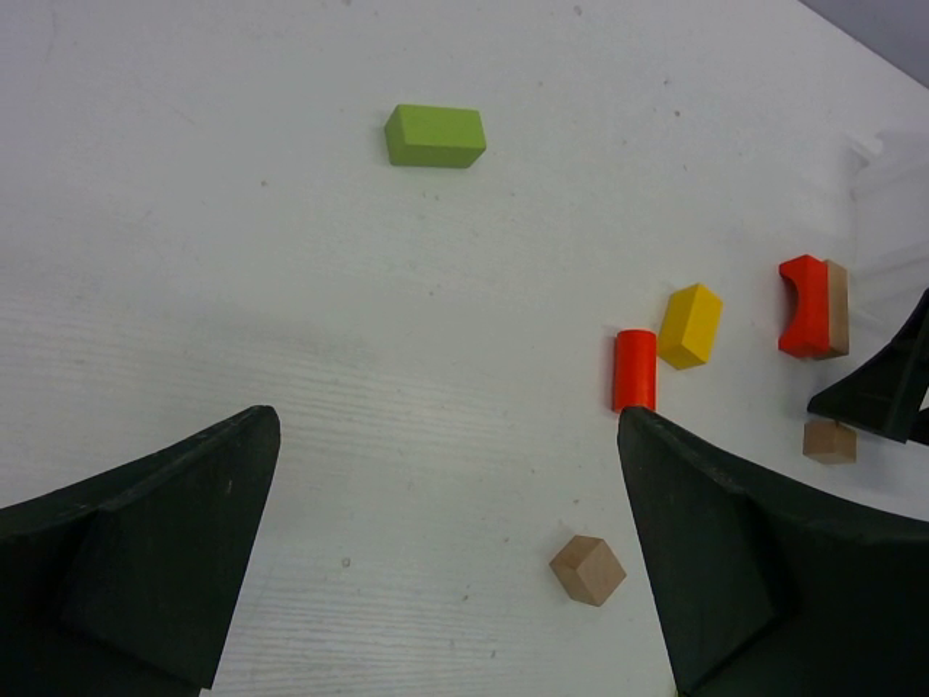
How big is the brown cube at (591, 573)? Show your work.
Physical size ≈ 3.2 cm
Edges: (565, 547), (611, 593)
Apparent size = √((611 − 565)² + (593 − 547)²) = 65 px
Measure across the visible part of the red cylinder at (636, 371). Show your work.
Physical size ≈ 2.4 cm
Edges: (614, 371), (655, 371)
Apparent size = 655 − 614 = 41 px
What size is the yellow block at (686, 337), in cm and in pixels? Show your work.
Physical size ≈ 5.5 cm
Edges: (678, 368), (700, 285)
Apparent size = √((700 − 678)² + (368 − 285)²) = 86 px
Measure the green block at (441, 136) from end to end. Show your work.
Physical size ≈ 5.3 cm
Edges: (386, 134), (483, 138)
Apparent size = √((483 − 386)² + (138 − 134)²) = 97 px
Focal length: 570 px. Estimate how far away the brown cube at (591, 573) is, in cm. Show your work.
Depth = focal length × physical size / apparent size = 570 × 3.2 / 65 = 28.1 cm
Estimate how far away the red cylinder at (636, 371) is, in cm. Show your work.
Depth = focal length × physical size / apparent size = 570 × 2.4 / 41 = 33.4 cm
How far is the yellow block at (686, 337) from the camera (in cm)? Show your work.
Depth = focal length × physical size / apparent size = 570 × 5.5 / 86 = 36.5 cm
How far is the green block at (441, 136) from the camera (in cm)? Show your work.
Depth = focal length × physical size / apparent size = 570 × 5.3 / 97 = 31.1 cm
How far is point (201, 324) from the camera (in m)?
0.25
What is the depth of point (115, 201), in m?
0.24
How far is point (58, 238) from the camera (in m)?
0.23
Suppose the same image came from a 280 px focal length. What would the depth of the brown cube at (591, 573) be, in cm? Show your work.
Depth = focal length × physical size / apparent size = 280 × 3.2 / 65 = 13.8 cm
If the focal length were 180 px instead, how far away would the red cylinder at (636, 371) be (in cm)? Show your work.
Depth = focal length × physical size / apparent size = 180 × 2.4 / 41 = 10.5 cm
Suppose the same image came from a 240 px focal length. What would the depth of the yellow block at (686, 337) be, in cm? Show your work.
Depth = focal length × physical size / apparent size = 240 × 5.5 / 86 = 15.3 cm
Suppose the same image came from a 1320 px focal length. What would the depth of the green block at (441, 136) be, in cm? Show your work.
Depth = focal length × physical size / apparent size = 1320 × 5.3 / 97 = 72.1 cm
